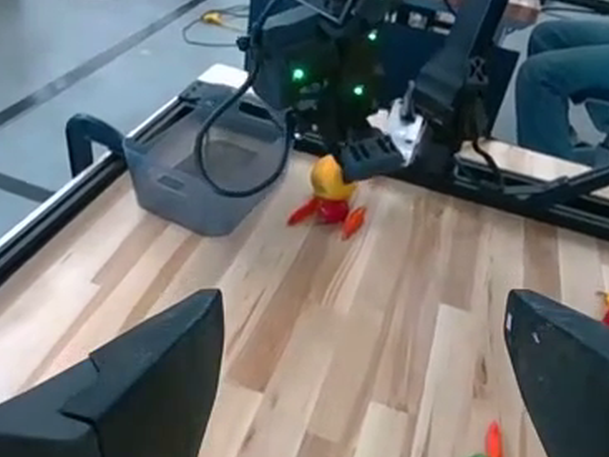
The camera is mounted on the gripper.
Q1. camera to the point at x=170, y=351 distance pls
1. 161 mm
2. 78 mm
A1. 2. 78 mm

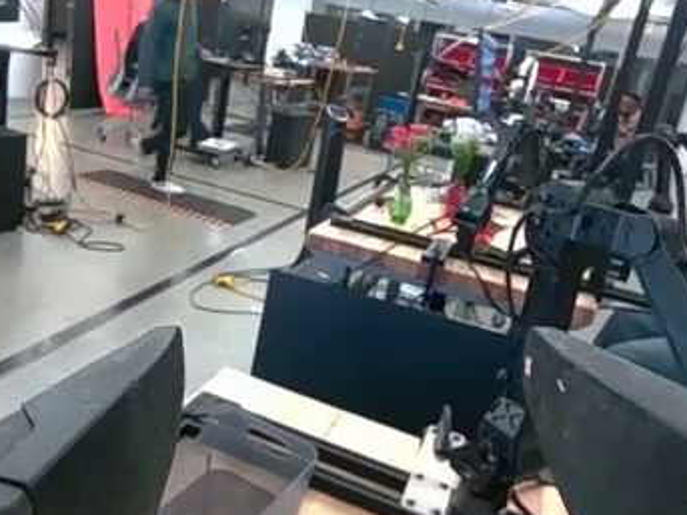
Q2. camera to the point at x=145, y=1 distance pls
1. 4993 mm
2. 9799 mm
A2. 1. 4993 mm

